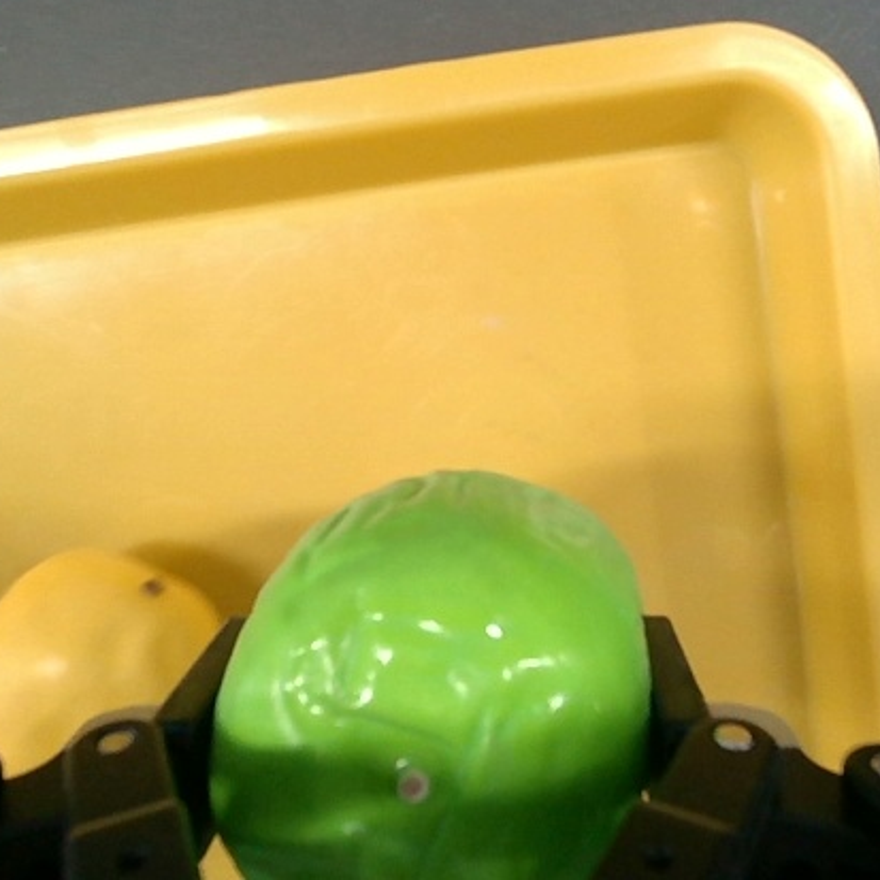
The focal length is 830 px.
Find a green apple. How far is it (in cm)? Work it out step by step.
Pixel: (429, 680)
Edge pixels: (224, 675), (650, 675)
Size in the image = 650 - 224 = 426 px
Actual size: about 6.5 cm
Distance from the camera = focal length * actual size / size in the image = 830 * 6.5 / 426 = 12.7 cm
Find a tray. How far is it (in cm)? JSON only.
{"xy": [437, 284], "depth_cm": 22.9}
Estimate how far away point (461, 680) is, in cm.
11.6
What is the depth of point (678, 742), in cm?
11.7
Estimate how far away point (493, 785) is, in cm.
11.4
